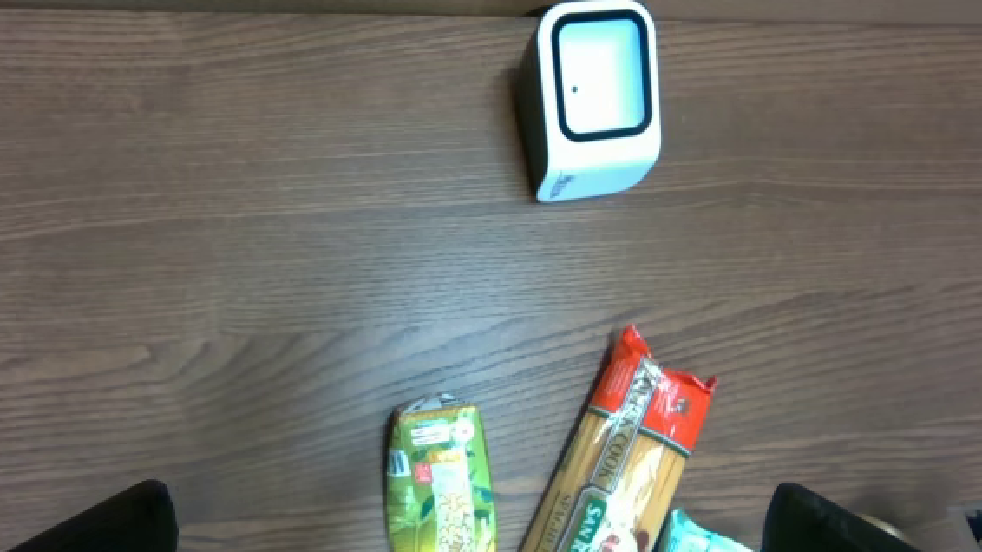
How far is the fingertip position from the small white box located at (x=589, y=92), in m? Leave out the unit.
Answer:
0.363
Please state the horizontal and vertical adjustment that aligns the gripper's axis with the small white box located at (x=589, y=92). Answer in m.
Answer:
0.088 to the right and 0.039 up
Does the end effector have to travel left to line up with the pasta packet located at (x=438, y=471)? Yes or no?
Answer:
Yes.
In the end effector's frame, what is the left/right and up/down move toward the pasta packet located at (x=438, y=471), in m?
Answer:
0.016 to the left and 0.185 down
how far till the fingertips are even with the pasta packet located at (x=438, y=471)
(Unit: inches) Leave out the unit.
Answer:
8.6
